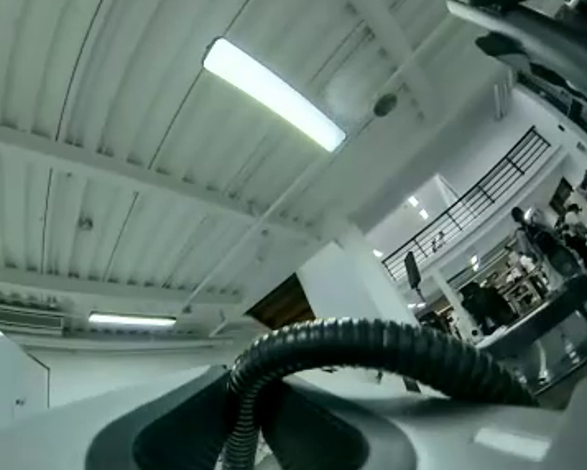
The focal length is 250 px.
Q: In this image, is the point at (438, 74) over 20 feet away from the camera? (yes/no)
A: no
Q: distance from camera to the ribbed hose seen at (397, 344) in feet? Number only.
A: 0.3
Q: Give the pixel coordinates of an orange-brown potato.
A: orange-brown potato not visible
